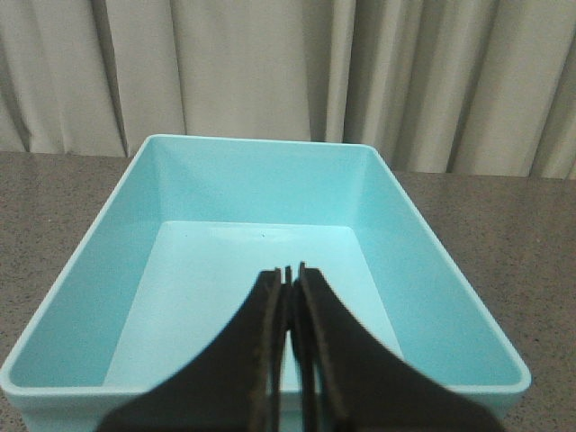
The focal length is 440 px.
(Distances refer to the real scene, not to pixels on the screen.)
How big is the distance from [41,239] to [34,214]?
0.057 m

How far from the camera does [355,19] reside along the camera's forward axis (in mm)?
602

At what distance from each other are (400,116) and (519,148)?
18.9cm

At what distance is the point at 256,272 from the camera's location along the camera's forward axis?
1.395 ft

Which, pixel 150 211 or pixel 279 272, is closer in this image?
pixel 279 272

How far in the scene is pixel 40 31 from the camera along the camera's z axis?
1.866ft

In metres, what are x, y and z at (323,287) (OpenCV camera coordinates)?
(0.009, 0.023, 0.109)

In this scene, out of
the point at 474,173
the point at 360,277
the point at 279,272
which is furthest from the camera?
the point at 474,173

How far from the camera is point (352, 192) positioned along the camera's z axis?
1.622ft

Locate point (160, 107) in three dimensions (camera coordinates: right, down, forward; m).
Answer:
(-0.179, -0.124, 0.620)

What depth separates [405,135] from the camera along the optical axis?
0.704m

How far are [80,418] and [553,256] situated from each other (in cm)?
49.4

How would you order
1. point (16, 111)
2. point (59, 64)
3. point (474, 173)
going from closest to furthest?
point (59, 64)
point (16, 111)
point (474, 173)

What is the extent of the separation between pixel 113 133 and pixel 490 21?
1.828 feet

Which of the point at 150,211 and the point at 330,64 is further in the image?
the point at 330,64

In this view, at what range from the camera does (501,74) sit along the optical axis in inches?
25.29

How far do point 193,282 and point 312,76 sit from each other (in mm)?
354

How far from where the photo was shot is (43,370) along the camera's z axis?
0.711 ft

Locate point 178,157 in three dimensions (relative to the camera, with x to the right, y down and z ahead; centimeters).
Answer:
(-11.6, -4.0, 46.4)

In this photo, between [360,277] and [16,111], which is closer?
[360,277]

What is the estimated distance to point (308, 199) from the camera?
49.6 centimetres

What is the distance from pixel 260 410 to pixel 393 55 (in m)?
0.616

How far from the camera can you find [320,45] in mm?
612
